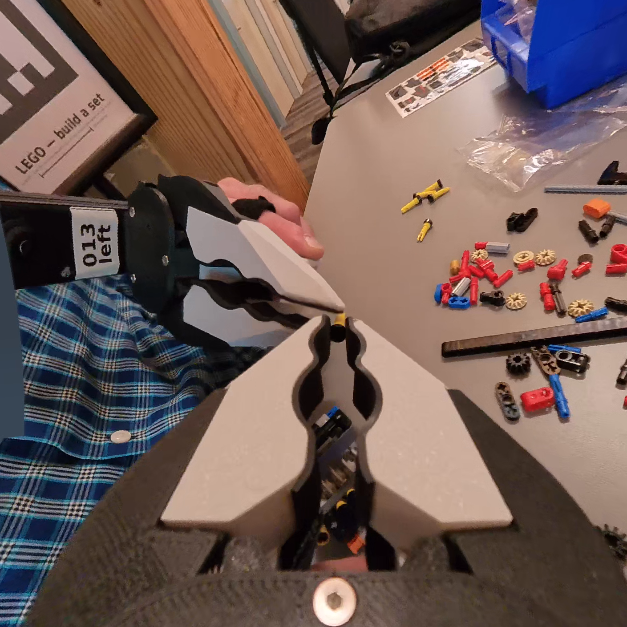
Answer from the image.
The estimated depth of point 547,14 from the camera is 31.0 centimeters.
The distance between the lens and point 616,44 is 32.0 centimeters.
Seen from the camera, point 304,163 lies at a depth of 312.9 centimeters.
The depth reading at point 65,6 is 54.3 centimeters.
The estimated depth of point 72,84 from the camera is 56.3 centimeters.
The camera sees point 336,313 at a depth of 16.1 centimeters.
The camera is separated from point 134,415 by 23.6 centimeters.
